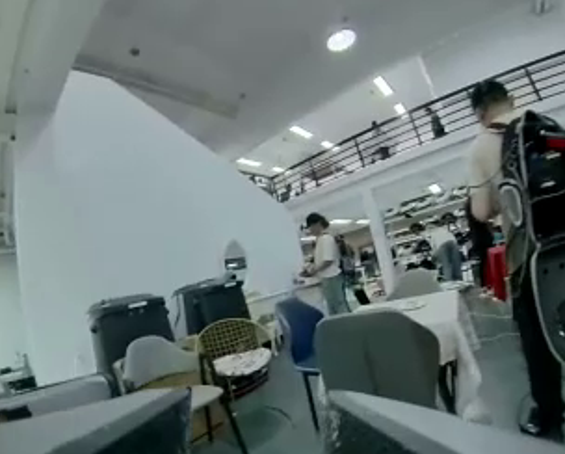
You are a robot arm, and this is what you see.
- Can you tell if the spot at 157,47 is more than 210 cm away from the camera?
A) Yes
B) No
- A) Yes
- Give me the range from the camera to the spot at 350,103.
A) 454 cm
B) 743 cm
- B) 743 cm
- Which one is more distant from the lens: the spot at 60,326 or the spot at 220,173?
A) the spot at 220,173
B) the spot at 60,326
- A) the spot at 220,173
